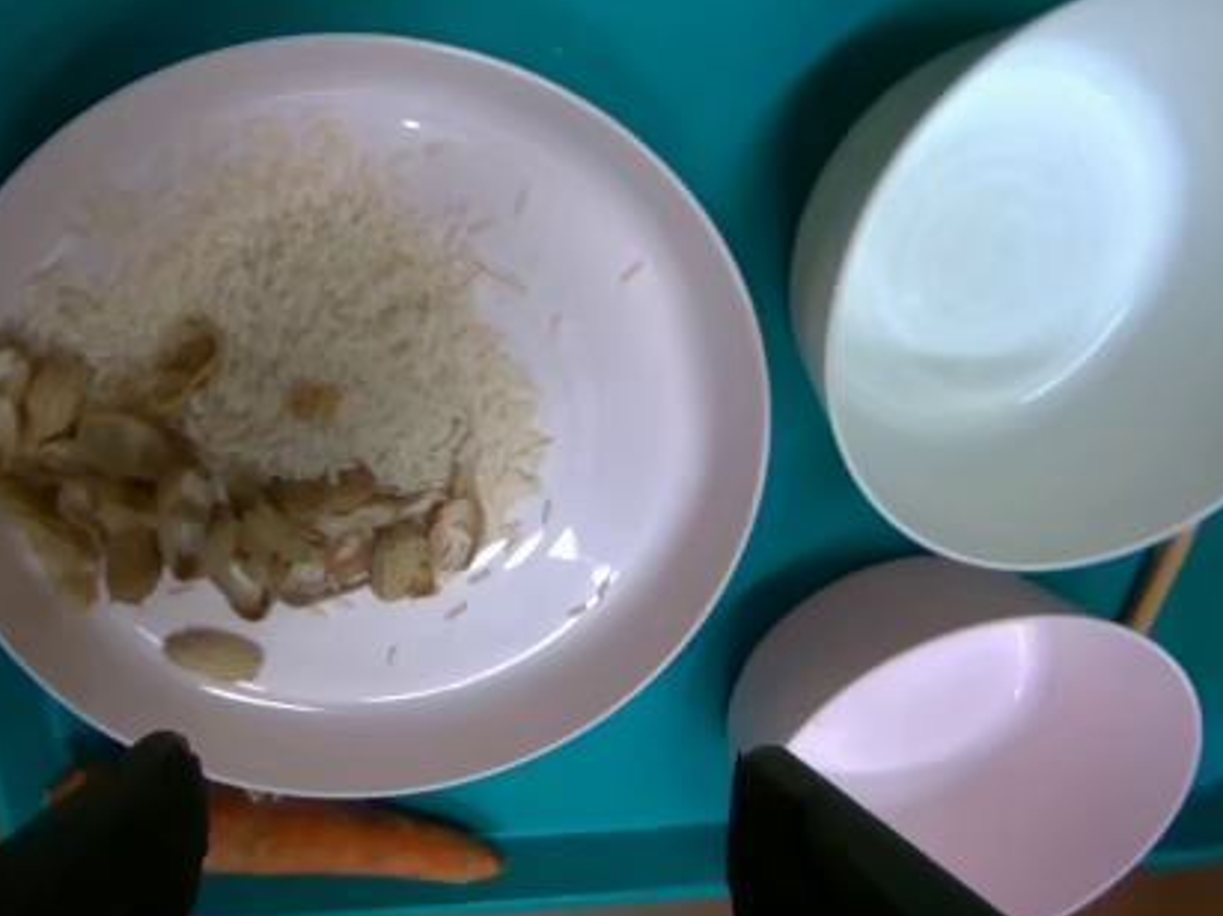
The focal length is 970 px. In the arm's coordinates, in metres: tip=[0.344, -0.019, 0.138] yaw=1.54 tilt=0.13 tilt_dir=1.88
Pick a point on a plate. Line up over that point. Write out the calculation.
Plate: pixel (403, 697)
Spot straight below the gripper: (398, 367)
Error right in the picture: about 0.000 m
Error up in the picture: about -0.101 m
Picture right, in the arm's axes = (cos(yaw), sin(yaw)) = (cos(1.54), sin(1.54)) = (0.031, 1.000)
Picture up, in the arm's axes = (-sin(yaw), cos(yaw)) = (-1.000, 0.031)
Move = error right * picture right + error up * picture up = 0.000 * (0.031, 1.000) + (-0.101) * (-1.000, 0.031) = (0.101, -0.003) m
Goal = tip + move = (0.344, -0.019) + (0.101, -0.003) = (0.445, -0.022) m
Length of the move = sqrt(0.101^2 + (-0.003)^2) = 0.101 m
Lined up to begin with (within 0.02 m)? 0.101 >= 0.02, so no
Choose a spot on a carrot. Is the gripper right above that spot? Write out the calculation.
Carrot: pixel (284, 837)
Spot straight below the gripper: (398, 367)
Error right in the picture: about -0.034 m
Error up in the picture: about -0.136 m
Picture right, in the arm's axes = (cos(yaw), sin(yaw)) = (cos(1.54), sin(1.54)) = (0.031, 1.000)
Picture up, in the arm's axes = (-sin(yaw), cos(yaw)) = (-1.000, 0.031)
Move = error right * picture right + error up * picture up = -0.034 * (0.031, 1.000) + (-0.136) * (-1.000, 0.031) = (0.135, -0.038) m
Goal = tip + move = (0.344, -0.019) + (0.135, -0.038) = (0.479, -0.057) m
Length of the move = sqrt(0.135^2 + (-0.038)^2) = 0.140 m
Lined up (within 0.02 m)? 0.140 >= 0.02, so no
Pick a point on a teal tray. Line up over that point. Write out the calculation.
Teal tray: pixel (727, 19)
Spot straight below the gripper: (398, 367)
Error right in the picture: about 0.071 m
Error up in the picture: about 0.070 m
Picture right, in the arm's axes = (cos(yaw), sin(yaw)) = (cos(1.54), sin(1.54)) = (0.031, 1.000)
Picture up, in the arm's axes = (-sin(yaw), cos(yaw)) = (-1.000, 0.031)
Move = error right * picture right + error up * picture up = 0.071 * (0.031, 1.000) + 0.070 * (-1.000, 0.031) = (-0.068, 0.073) m
Goal = tip + move = (0.344, -0.019) + (-0.068, 0.073) = (0.276, 0.054) m
Length of the move = sqrt((-0.068)^2 + 0.073^2) = 0.100 m
Lined up to begin with (within 0.02 m)? 0.100 >= 0.02, so no
